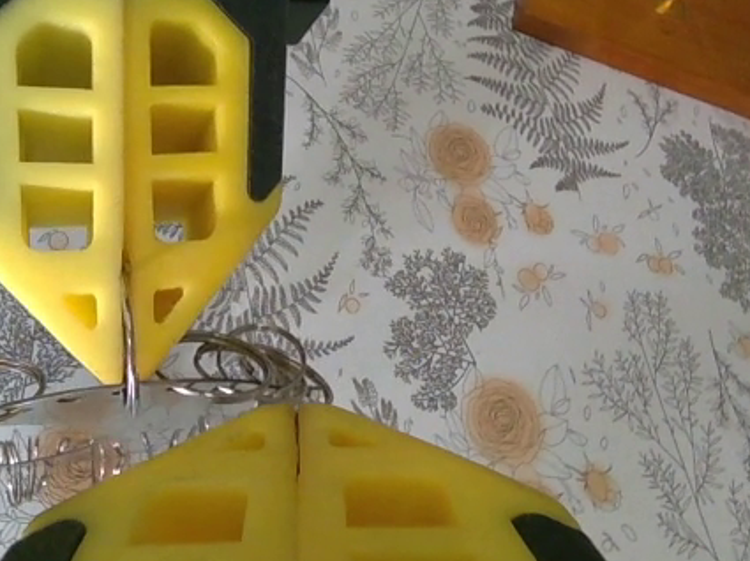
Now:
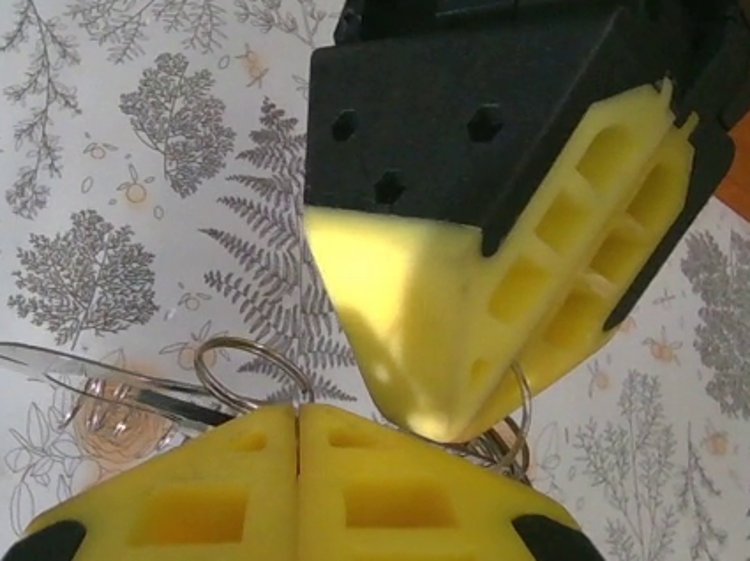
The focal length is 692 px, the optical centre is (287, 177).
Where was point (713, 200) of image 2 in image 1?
[682, 97]
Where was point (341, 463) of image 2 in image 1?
on the gripper
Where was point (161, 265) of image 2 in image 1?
hidden
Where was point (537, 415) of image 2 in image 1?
[534, 362]
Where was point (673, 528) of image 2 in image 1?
[717, 445]
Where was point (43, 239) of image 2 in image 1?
out of view
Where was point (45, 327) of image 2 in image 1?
out of view
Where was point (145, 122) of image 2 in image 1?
hidden
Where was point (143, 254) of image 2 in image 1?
hidden
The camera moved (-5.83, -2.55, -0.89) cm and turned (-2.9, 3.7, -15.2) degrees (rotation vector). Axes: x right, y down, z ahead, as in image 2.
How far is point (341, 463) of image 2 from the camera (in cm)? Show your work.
In image 1: it moves with the camera, so can't triangulate
Estimated depth ≈ 7.3 cm
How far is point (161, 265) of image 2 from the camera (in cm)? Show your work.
In image 1: hidden, so can't triangulate
Estimated depth ≈ 31.6 cm
